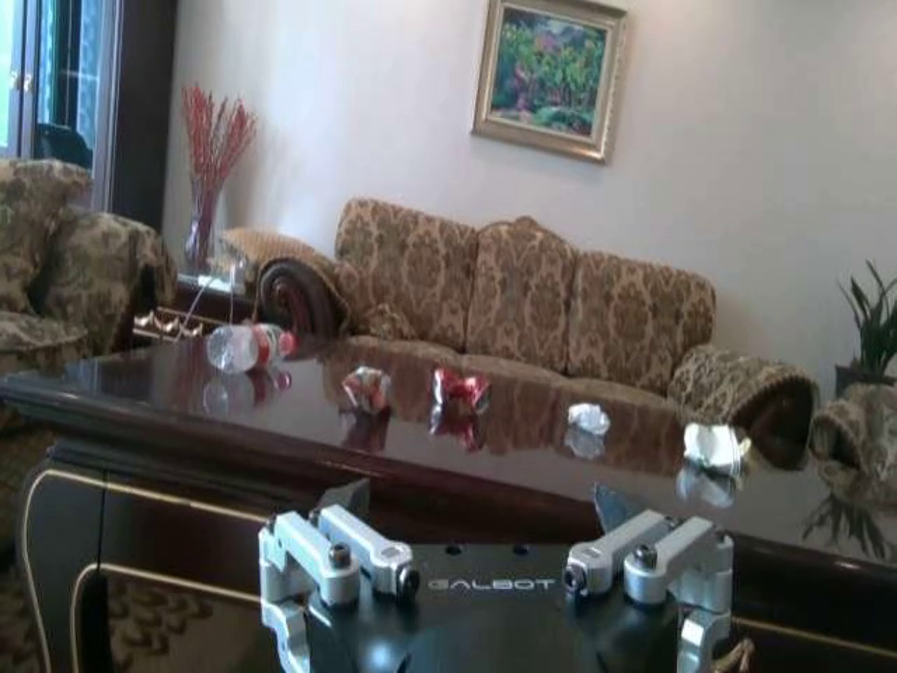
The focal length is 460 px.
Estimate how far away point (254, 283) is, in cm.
209.0
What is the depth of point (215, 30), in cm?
264.4
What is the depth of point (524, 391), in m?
1.137
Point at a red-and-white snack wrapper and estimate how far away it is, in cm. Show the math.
Pixel: (369, 384)
Opposite edges: (342, 385), (389, 393)
Apparent size = sqrt((389 - 342)**2 + (393 - 385)**2) = 48 px
Real size ~ 7.4 cm
Distance = focal length * real size / apparent size = 460 * 7.4 / 48 = 70.9 cm
